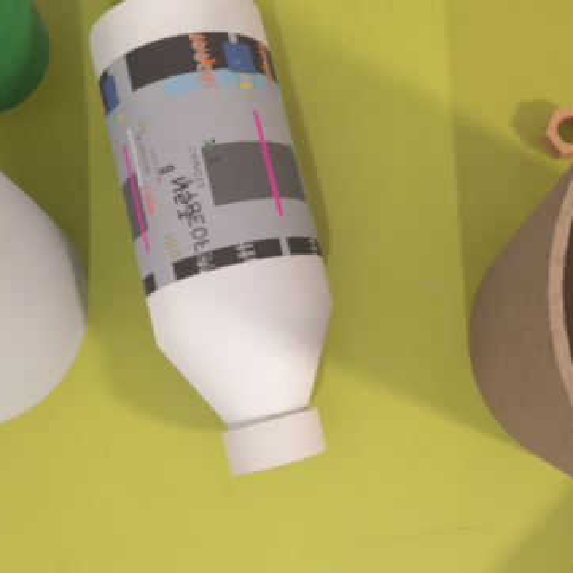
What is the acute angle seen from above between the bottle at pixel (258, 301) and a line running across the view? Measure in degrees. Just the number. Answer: 76
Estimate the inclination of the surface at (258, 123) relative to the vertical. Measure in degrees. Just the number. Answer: 46
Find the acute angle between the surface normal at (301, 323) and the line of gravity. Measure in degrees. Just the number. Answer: 51
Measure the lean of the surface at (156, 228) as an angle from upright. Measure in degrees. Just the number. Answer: 54
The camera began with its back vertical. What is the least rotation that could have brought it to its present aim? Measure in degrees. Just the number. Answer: 82
